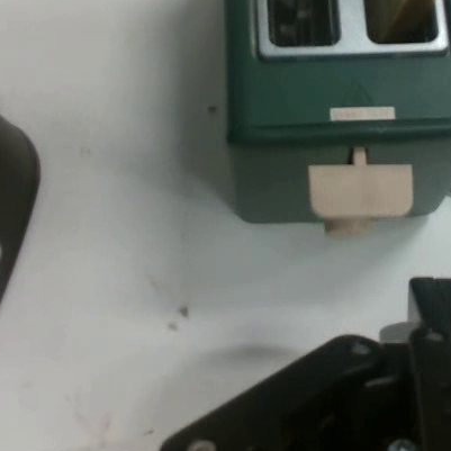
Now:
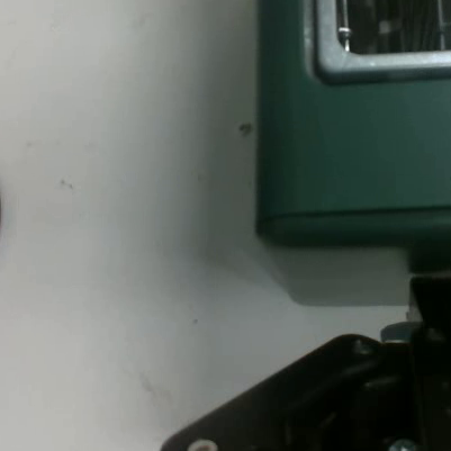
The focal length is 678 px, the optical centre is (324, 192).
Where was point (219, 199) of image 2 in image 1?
[194, 158]
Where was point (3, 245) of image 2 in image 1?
[43, 194]
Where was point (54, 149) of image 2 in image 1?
[75, 127]
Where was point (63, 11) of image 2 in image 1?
[74, 32]
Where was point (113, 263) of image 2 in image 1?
[122, 203]
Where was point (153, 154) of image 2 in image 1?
[146, 129]
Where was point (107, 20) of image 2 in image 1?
[107, 38]
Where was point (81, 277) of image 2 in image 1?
[101, 213]
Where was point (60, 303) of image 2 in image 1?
[87, 230]
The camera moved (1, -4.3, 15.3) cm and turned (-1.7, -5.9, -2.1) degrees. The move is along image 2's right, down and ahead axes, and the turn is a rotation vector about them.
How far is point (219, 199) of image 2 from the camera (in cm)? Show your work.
Same point in image 1: (194, 158)
Lens distortion: small
Without the rotation = (194, 158) rotated by (1.7, 5.9, 2.1) degrees = (267, 135)
Shift in y = 135 - 199 = -64 px
Pixels from centre = 135 - 192 = -57 px
Depth = (focal length × move down - pixels from centre × move ahead) / shift = (678 × (-4.3) - (-57) × 15.3) / (-64) = (-2915.4 - (-872.1)) / (-64) = -2043.3 / (-64) = 31.9 cm
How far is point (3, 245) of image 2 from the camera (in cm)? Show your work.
Same point in image 1: (43, 194)
Lens distortion: small
Without the rotation = (43, 194) rotated by (1.7, 5.9, 2.1) degrees = (122, 165)
Shift in x = 122 - 3 = 119 px
Pixels from centre = 122 - 324 = -202 px
Depth = (focal length × move right - pixels from centre × move ahead) / shift = (678 × 1 - (-202) × 15.3) / 119 = (678 - (-3090.6)) / 119 = 3768.6 / 119 = 31.7 cm
